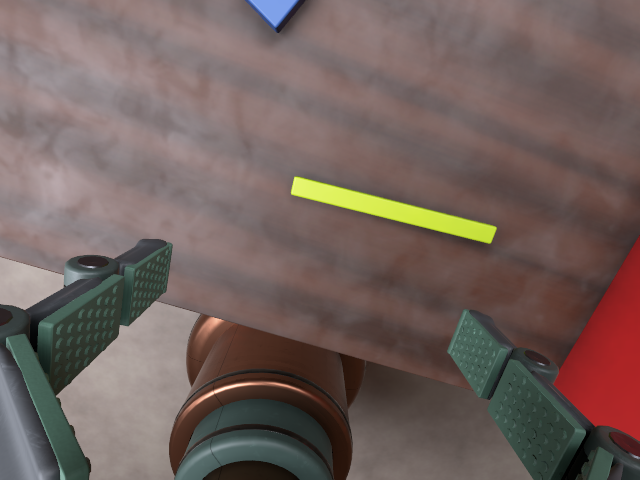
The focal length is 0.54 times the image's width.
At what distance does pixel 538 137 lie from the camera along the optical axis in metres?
0.292

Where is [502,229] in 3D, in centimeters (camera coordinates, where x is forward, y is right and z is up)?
(31.4, 16.2, 0.9)

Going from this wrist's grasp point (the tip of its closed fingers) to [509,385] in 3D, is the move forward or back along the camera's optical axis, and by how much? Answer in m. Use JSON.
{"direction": "back", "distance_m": 0.040}

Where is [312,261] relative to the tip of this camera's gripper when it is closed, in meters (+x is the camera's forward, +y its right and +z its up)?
(0.151, -0.005, 0.009)

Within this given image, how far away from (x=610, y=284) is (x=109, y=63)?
47.0 cm

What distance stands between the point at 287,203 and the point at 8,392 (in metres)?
0.246

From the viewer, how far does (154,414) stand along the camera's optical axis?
125.1 centimetres

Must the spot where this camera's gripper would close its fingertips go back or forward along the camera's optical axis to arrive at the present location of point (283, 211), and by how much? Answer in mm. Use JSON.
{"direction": "forward", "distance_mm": 139}

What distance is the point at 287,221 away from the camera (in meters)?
0.309

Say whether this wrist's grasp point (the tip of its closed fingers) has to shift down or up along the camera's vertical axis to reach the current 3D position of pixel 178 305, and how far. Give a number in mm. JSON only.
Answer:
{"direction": "down", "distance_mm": 33}

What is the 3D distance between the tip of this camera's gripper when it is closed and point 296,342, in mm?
689

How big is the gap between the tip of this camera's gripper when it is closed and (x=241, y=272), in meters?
0.169

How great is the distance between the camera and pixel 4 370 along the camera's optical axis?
0.072 metres

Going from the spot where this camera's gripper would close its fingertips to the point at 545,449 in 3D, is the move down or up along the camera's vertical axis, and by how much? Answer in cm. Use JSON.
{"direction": "down", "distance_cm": 3.6}

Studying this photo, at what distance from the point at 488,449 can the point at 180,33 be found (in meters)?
1.582

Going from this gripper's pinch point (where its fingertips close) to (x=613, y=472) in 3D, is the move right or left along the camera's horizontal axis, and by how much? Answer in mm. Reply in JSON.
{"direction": "right", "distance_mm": 74}

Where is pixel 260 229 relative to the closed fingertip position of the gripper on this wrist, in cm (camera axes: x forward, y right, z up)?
(14.3, -5.1, 3.7)

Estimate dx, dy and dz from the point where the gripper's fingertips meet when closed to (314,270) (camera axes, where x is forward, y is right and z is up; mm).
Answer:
(154, -4, 1)

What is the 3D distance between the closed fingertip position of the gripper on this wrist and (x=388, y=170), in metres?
0.167

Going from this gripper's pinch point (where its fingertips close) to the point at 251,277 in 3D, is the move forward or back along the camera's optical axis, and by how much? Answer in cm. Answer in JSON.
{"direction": "forward", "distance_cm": 15.5}
